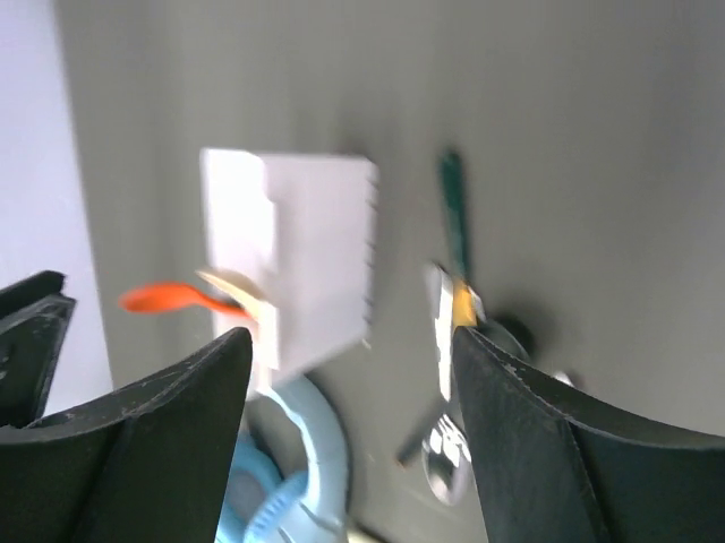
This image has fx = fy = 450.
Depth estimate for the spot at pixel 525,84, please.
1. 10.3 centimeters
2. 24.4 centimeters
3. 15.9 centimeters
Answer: 2. 24.4 centimeters
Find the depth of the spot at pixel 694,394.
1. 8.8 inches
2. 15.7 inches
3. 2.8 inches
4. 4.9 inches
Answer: 1. 8.8 inches
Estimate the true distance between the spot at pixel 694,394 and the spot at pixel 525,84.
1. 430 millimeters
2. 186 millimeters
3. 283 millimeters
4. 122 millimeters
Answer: 2. 186 millimeters
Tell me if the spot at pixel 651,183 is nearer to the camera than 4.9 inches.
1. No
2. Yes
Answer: 1. No
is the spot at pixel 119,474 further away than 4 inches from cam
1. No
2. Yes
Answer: 1. No
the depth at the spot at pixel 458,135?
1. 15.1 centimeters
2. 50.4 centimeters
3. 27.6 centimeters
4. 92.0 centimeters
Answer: 3. 27.6 centimeters
